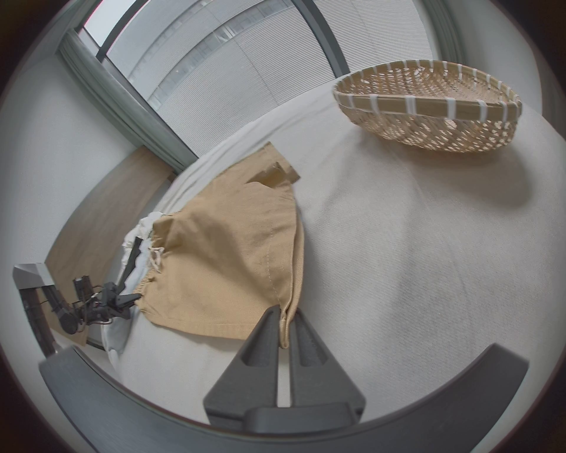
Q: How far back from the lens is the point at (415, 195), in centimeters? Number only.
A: 10.8
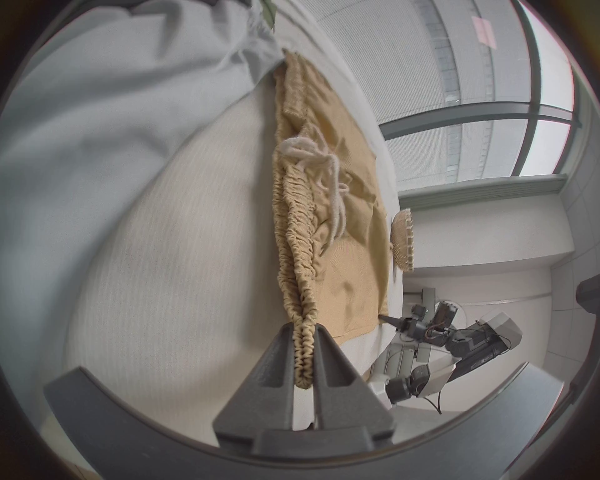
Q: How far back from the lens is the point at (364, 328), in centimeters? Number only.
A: 26.7
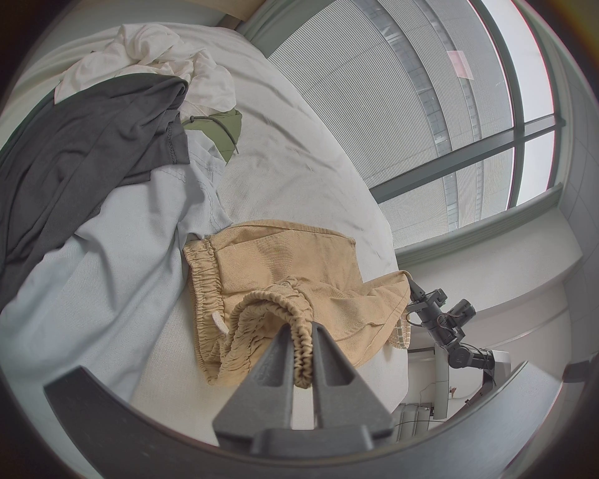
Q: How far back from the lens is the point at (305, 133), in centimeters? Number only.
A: 52.8
